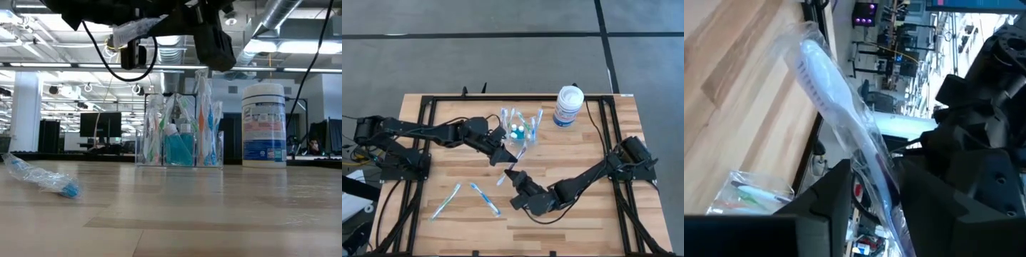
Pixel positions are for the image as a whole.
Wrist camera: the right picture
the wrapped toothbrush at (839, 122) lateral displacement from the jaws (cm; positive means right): -1.7
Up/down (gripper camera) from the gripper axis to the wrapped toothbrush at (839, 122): up
